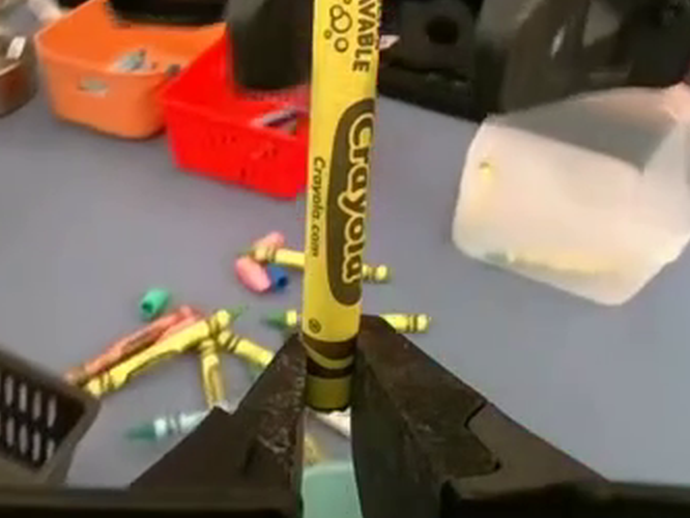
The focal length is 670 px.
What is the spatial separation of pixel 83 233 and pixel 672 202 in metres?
0.359

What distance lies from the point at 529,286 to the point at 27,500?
0.417 meters

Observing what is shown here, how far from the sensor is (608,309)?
42.9cm

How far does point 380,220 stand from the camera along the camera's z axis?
45.3 cm

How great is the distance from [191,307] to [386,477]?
0.304 m

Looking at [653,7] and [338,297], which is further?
[653,7]

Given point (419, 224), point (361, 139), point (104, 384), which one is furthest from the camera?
point (419, 224)

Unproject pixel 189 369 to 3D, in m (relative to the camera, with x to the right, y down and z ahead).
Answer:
(-0.078, 0.055, 0.330)

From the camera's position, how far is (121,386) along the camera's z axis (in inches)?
12.36

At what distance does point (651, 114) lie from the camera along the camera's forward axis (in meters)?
0.527

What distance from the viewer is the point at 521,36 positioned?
0.288 ft

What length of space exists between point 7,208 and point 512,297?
314 millimetres

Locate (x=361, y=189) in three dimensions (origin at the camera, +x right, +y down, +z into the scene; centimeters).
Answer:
(0.2, -0.9, 8.8)

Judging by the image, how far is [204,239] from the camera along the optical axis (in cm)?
40.5

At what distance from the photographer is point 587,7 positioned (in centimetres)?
10.9

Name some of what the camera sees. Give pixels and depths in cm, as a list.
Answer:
- yellow crayon [340,123]: 8.4 cm

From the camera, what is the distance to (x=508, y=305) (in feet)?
1.359

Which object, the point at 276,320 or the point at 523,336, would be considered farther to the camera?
the point at 523,336
